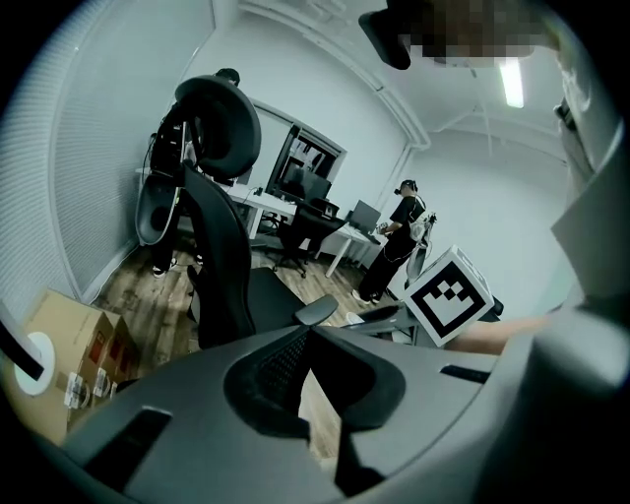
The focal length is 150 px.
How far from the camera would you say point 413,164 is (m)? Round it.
2.5

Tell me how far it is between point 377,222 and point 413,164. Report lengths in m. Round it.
1.5

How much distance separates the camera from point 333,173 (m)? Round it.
2.2

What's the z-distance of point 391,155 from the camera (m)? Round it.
2.3

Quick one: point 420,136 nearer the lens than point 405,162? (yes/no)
Yes.

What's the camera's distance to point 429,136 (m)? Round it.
2.1

